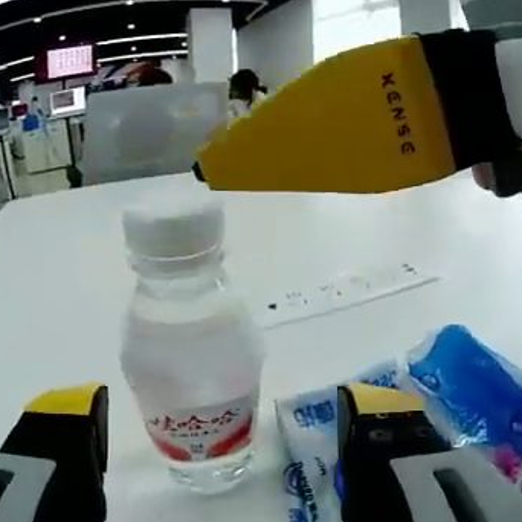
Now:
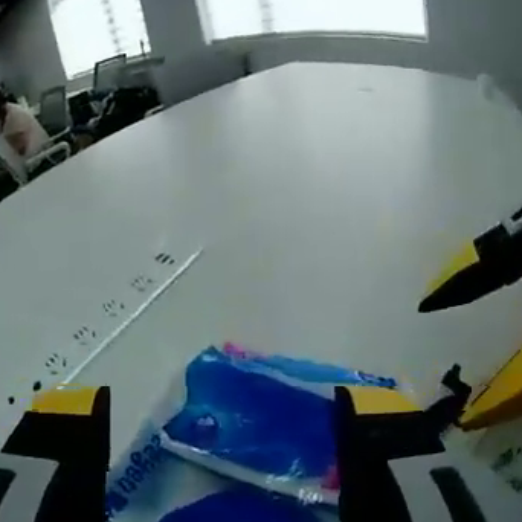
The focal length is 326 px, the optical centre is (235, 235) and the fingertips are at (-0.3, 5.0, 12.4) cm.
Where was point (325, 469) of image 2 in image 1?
[501, 444]
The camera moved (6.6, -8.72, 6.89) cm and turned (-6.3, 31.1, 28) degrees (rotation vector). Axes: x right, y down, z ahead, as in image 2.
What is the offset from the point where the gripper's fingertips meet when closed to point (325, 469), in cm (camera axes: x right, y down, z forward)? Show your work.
Match in image 1: (501, 444)
Lens distortion: too large to triangulate
Depth: about 14.4 cm
Right of the camera: about 5.1 cm
Down from the camera: about 13.2 cm
Offset = (right, down, depth) - fingertips = (5.1, 13.2, 14.4) - (-0.3, 5.0, 12.4) = (5.4, 8.2, 2.0) cm
Between the fingers? no
